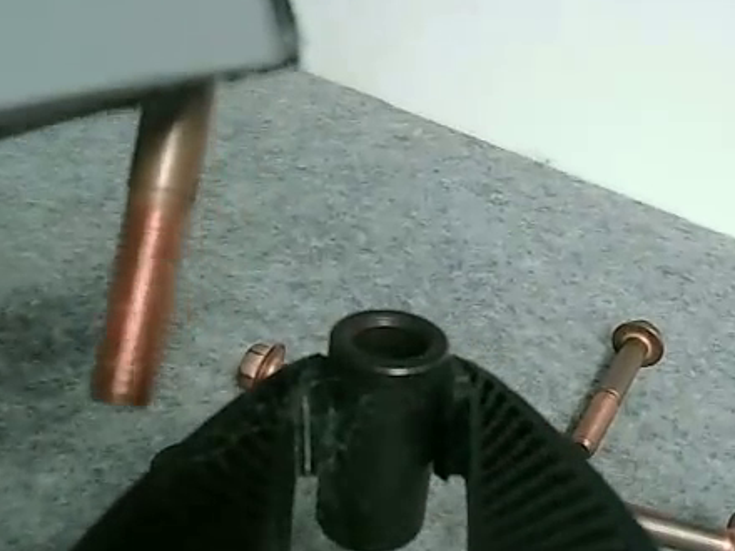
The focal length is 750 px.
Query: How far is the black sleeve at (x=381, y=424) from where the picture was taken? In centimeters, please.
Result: Roughly 12 cm
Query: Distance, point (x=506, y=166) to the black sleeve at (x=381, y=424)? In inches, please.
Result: Roughly 13 in
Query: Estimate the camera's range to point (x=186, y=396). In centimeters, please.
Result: Roughly 25 cm
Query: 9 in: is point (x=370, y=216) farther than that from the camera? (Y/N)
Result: Y
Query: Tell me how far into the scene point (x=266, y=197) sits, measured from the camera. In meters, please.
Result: Roughly 0.36 m
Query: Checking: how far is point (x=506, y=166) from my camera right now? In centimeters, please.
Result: Roughly 43 cm
